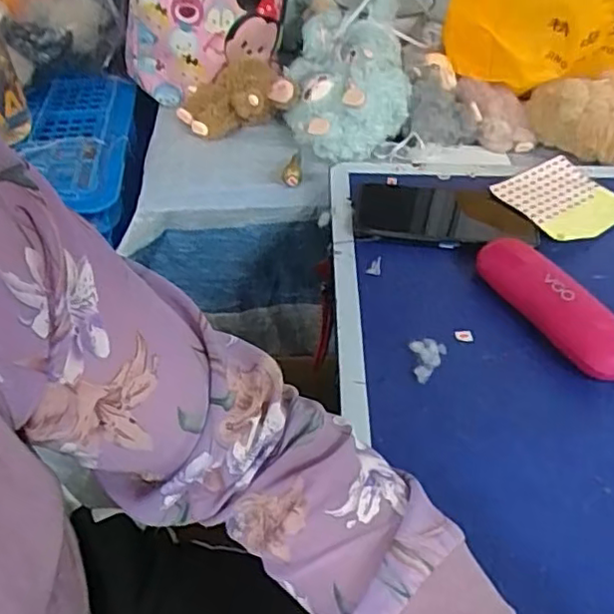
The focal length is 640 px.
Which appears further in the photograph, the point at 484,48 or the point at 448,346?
the point at 484,48

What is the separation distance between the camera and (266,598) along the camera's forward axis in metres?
0.52

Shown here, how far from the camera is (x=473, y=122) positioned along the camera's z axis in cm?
71.3

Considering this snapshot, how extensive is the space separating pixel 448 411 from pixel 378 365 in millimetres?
60

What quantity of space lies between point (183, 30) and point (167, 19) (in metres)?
0.02

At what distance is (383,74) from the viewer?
681 mm

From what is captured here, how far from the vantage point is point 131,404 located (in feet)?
0.94

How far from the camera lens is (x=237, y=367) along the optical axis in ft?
1.21

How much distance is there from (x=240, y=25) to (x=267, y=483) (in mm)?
567

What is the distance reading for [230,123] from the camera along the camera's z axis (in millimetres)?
696

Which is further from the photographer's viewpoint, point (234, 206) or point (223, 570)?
point (234, 206)

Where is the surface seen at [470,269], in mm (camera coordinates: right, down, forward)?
(142, -32, 553)

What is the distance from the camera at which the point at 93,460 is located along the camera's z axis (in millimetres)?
311

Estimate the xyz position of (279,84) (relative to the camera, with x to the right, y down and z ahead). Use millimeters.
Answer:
(-31, -249, 713)

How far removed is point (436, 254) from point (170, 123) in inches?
14.91

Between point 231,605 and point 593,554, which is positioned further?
point 231,605

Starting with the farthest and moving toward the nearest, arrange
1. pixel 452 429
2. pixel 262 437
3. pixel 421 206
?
pixel 421 206 > pixel 452 429 > pixel 262 437

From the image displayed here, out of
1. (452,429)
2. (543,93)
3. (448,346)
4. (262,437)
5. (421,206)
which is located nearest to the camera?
(262,437)

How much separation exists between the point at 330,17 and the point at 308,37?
3.5 cm

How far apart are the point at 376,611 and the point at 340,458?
0.08 metres

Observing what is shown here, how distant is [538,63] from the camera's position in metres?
0.71

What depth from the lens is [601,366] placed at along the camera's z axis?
46.6 cm

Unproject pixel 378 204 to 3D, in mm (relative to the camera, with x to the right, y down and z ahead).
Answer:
(67, -97, 604)
